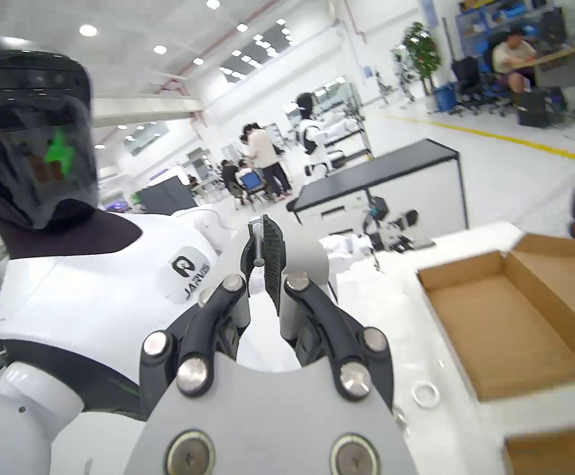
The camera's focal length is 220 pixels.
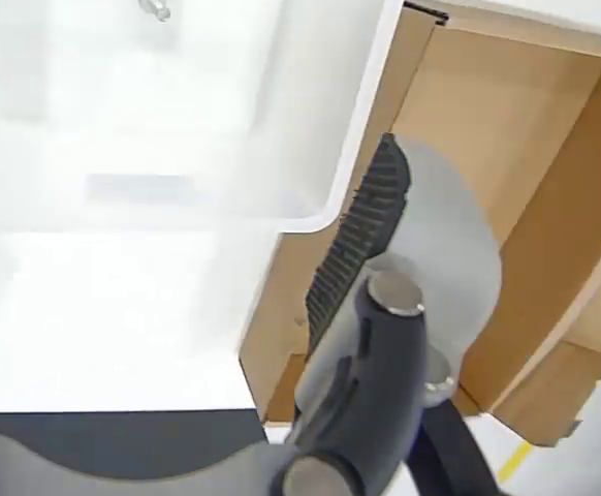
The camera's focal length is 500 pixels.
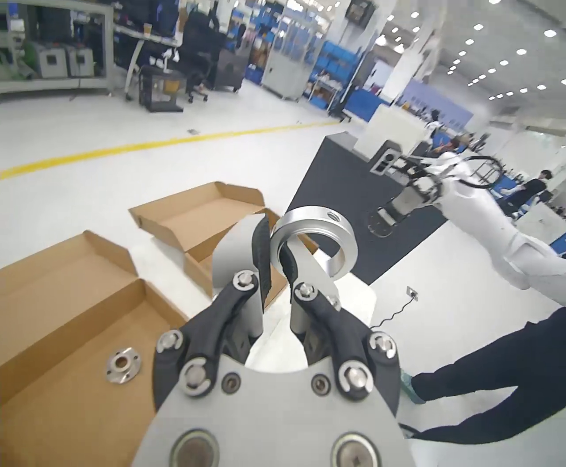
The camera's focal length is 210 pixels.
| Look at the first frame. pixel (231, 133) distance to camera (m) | 6.32 |
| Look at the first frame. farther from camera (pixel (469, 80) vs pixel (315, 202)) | pixel (469, 80) |
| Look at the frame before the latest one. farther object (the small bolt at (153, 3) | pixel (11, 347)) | pixel (11, 347) |
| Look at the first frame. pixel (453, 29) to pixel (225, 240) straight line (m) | 4.62 |
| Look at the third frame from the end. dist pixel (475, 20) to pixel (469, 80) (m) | 0.77 |
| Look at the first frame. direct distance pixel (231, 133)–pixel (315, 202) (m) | 6.14 |
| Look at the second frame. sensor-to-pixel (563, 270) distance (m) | 0.46 |
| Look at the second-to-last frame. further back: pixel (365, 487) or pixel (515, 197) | pixel (515, 197) |
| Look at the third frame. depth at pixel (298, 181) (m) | 2.71 |
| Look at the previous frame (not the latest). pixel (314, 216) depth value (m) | 0.27 |
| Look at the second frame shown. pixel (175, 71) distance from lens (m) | 0.29 |
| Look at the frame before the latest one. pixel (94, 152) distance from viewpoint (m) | 0.30 |
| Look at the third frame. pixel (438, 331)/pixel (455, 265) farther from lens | pixel (455, 265) |
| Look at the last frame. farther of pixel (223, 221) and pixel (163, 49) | pixel (163, 49) |
